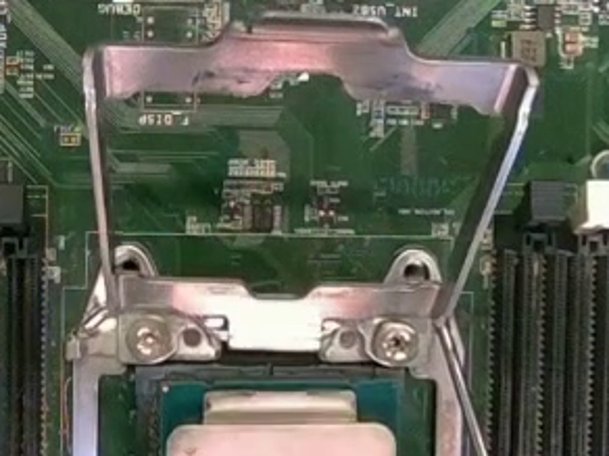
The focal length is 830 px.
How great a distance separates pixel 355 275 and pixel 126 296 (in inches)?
1.75

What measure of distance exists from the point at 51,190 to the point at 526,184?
0.088 m

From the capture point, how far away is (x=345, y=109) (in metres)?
0.161

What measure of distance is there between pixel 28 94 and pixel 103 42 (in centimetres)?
1.8

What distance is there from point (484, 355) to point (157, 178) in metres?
0.072

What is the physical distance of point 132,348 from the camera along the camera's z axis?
0.155 meters

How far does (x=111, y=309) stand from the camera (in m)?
0.156

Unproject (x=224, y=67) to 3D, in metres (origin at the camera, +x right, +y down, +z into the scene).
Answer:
(-0.015, -0.030, 0.153)

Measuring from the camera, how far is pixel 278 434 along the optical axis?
0.156 meters

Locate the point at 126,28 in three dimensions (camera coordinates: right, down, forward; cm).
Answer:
(-3.4, -3.9, 15.5)

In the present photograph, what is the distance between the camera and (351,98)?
0.530 feet

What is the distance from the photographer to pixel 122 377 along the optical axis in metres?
0.158

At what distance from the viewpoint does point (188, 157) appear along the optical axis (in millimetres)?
158

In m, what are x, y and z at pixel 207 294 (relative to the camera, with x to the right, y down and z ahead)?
(-0.018, 0.012, 0.156)

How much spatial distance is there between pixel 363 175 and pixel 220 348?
0.043 m

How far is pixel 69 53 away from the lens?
0.154 meters

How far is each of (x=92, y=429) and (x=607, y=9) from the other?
0.426ft

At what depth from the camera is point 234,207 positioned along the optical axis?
160 millimetres
